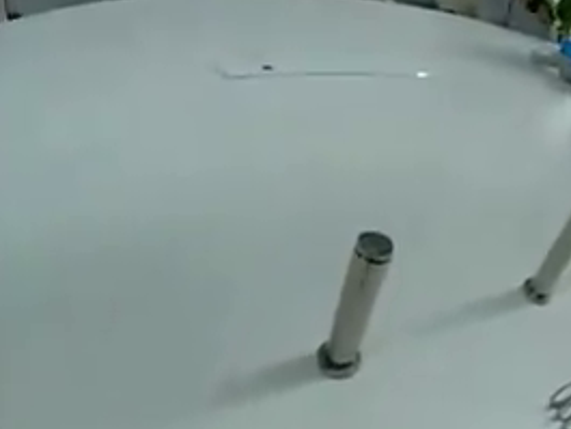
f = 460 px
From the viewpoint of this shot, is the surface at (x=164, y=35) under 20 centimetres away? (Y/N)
N
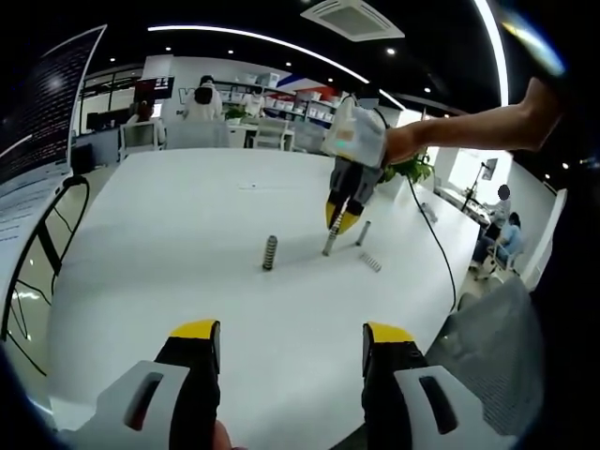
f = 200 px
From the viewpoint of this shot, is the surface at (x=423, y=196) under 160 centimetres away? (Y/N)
Y
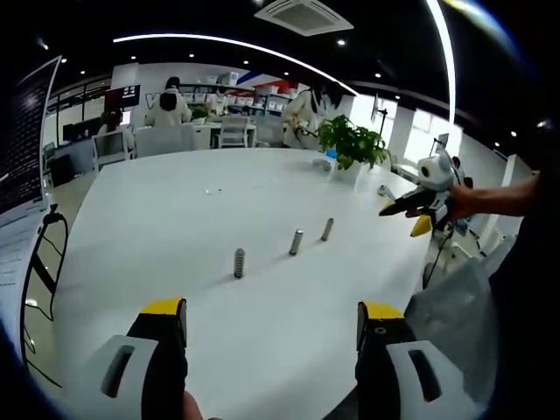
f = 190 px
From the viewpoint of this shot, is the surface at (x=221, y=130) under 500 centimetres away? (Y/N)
Y
